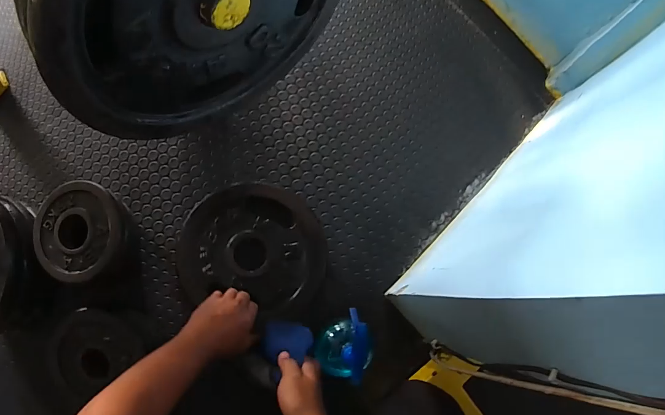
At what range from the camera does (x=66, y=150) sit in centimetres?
59.8

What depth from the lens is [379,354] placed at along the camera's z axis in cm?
63.2

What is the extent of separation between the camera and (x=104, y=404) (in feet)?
0.871

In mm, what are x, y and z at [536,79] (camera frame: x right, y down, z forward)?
(522, -317, 815)

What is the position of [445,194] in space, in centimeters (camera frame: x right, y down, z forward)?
(21.8, -2.6, 70.9)

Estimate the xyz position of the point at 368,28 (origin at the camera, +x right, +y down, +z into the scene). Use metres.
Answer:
(0.089, -0.386, 0.755)

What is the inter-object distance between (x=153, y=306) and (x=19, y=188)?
0.386 metres

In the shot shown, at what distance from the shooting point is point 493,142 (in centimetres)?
75.8

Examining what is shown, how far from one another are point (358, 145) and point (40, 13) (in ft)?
1.886

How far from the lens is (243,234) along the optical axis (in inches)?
23.28

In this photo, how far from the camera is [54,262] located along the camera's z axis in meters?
0.438

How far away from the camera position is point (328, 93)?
70.9 cm

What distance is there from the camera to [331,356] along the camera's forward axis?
0.556 meters

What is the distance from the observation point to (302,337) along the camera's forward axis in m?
0.518
